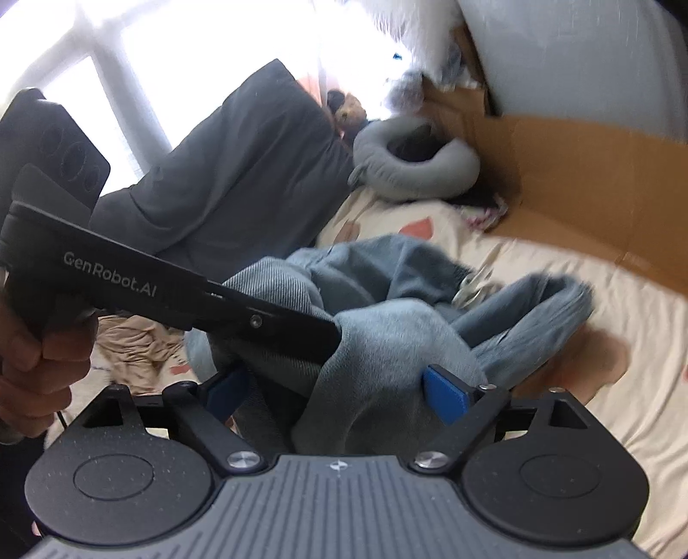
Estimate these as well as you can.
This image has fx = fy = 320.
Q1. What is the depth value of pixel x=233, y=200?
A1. 69.5 cm

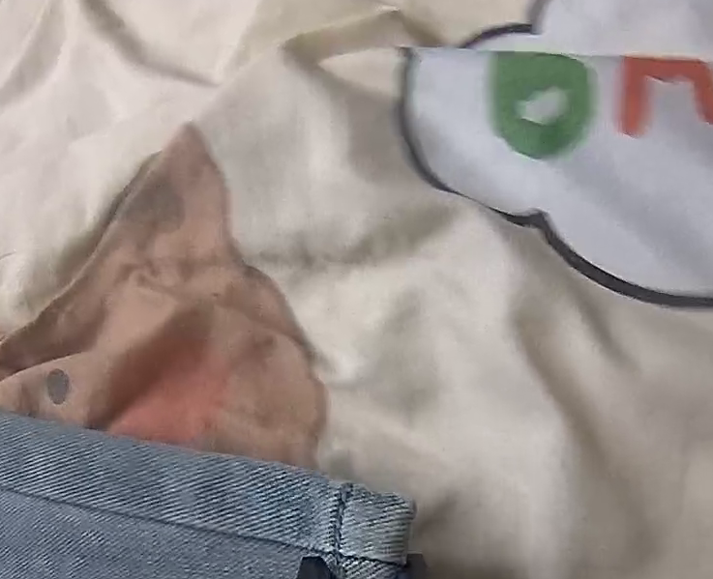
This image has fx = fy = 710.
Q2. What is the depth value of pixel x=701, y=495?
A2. 14.8 cm

